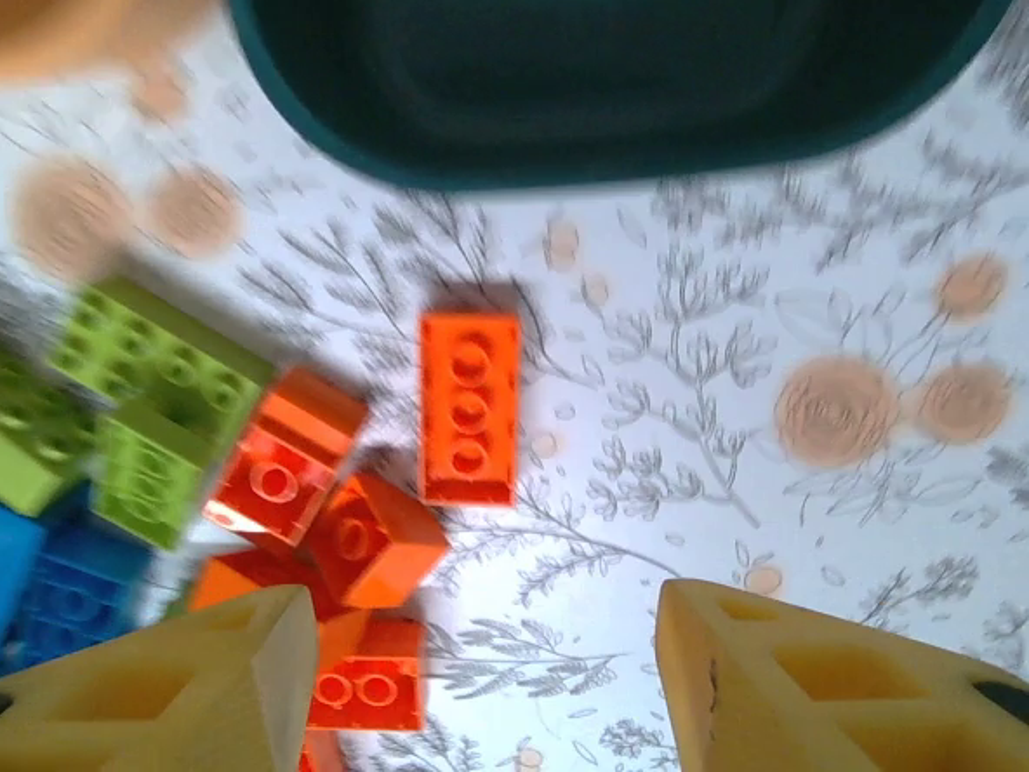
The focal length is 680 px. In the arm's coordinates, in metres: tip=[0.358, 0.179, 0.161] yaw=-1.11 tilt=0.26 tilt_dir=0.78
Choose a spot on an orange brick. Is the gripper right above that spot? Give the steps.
Orange brick: pixel (470, 407)
Where the gripper would land: (513, 391)
Error right in the picture: about -0.014 m
Error up in the picture: about -0.005 m
Picture right, in the arm's axes = (cos(yaw), sin(yaw)) = (cos(-1.11), sin(-1.11)) = (0.445, -0.896)
Picture up, in the arm's axes = (-sin(yaw), cos(yaw)) = (0.896, 0.445)
Move = error right * picture right + error up * picture up = -0.014 * (0.445, -0.896) + (-0.005) * (0.896, 0.445) = (-0.011, 0.010) m
New position = tip + move = (0.358, 0.179) + (-0.011, 0.010) = (0.347, 0.189) m
Distance to move = sqrt((-0.011)^2 + 0.010^2) = 0.015 m
Lined up (within 0.02 m)? 0.015 < 0.02, so yes
